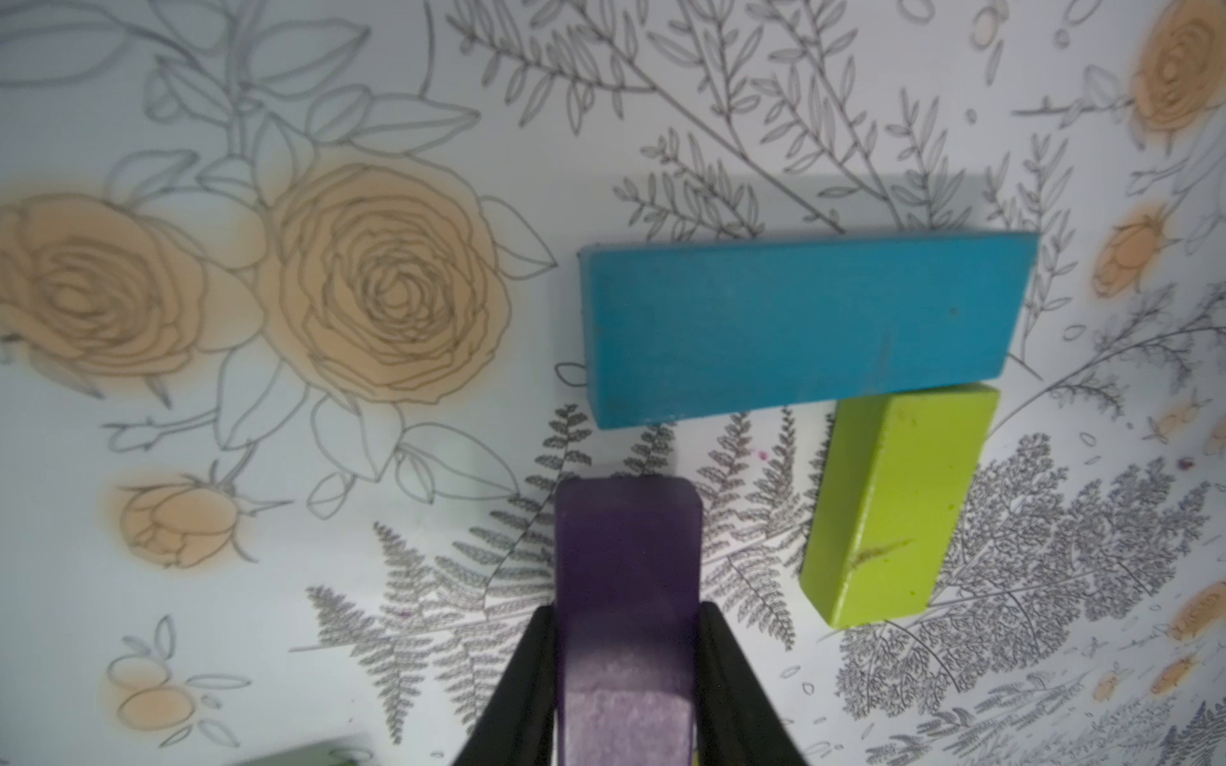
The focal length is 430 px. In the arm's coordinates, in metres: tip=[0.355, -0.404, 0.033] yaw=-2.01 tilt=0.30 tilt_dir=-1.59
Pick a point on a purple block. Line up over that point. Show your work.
Purple block: pixel (628, 522)
Where the gripper would land: (618, 624)
Offset right in the image ≈ 0.001 m
Offset up in the image ≈ 0.029 m
Image right, in the arm's axes = (cos(yaw), sin(yaw)) = (cos(-2.01), sin(-2.01)) = (-0.425, -0.905)
Image up, in the arm's axes = (-sin(yaw), cos(yaw)) = (0.905, -0.425)
Move = offset right × image right + offset up × image up = 0.001 × (-0.425, -0.905) + 0.029 × (0.905, -0.425) = (0.026, -0.013) m
Target = tip + move = (0.355, -0.404) + (0.026, -0.013) = (0.381, -0.417) m
Distance to move = √(0.026² + (-0.013)²) = 0.029 m
Already lined up (within 0.02 m)? 0.029 ≥ 0.02, so no
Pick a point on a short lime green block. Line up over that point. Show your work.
Short lime green block: pixel (904, 440)
Where the gripper would land: (618, 624)
Offset right in the image ≈ 0.062 m
Offset up in the image ≈ 0.037 m
Image right, in the arm's axes = (cos(yaw), sin(yaw)) = (cos(-2.01), sin(-2.01)) = (-0.425, -0.905)
Image up, in the arm's axes = (-sin(yaw), cos(yaw)) = (0.905, -0.425)
Move = offset right × image right + offset up × image up = 0.062 × (-0.425, -0.905) + 0.037 × (0.905, -0.425) = (0.007, -0.072) m
Target = tip + move = (0.355, -0.404) + (0.007, -0.072) = (0.362, -0.476) m
Distance to move = √(0.007² + (-0.072)²) = 0.072 m
Already lined up (within 0.02 m)? 0.072 ≥ 0.02, so no
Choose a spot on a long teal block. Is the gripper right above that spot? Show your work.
Long teal block: pixel (742, 325)
Where the gripper would land: (618, 624)
Offset right in the image ≈ 0.022 m
Offset up in the image ≈ 0.062 m
Image right, in the arm's axes = (cos(yaw), sin(yaw)) = (cos(-2.01), sin(-2.01)) = (-0.425, -0.905)
Image up, in the arm's axes = (-sin(yaw), cos(yaw)) = (0.905, -0.425)
Move = offset right × image right + offset up × image up = 0.022 × (-0.425, -0.905) + 0.062 × (0.905, -0.425) = (0.047, -0.046) m
Target = tip + move = (0.355, -0.404) + (0.047, -0.046) = (0.402, -0.450) m
Distance to move = √(0.047² + (-0.046)²) = 0.066 m
Lined up (within 0.02 m)? 0.066 ≥ 0.02, so no
